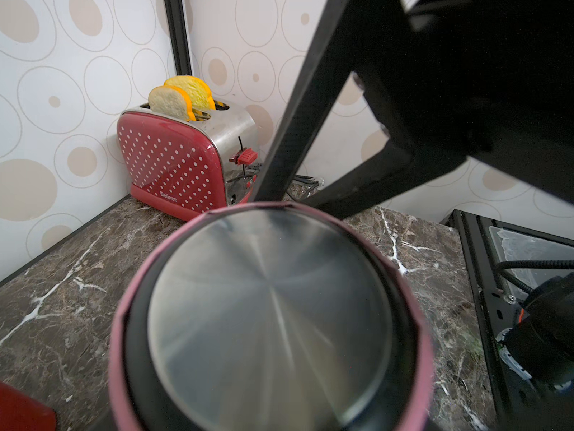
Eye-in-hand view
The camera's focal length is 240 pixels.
Of pixel column 38, row 346 and pixel column 224, row 49, nearest the camera position is pixel column 38, row 346.
Seen from the camera, pixel column 44, row 150 lies at a depth of 40 cm.
From the look of it, pixel column 133, row 50 is 50 cm from the camera.
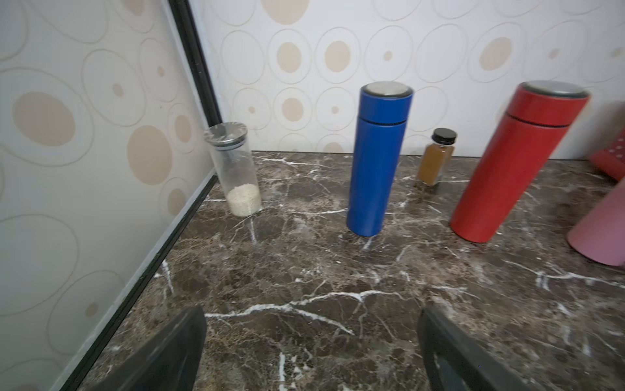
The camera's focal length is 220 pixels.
Of pixel column 207, row 246 and pixel column 289, row 101, nearest the camera position is pixel column 207, row 246.
Seen from the camera, pixel column 267, row 35 lies at a depth of 49 cm.
From the look of it, pixel column 472, row 65 is 48 cm from the camera.
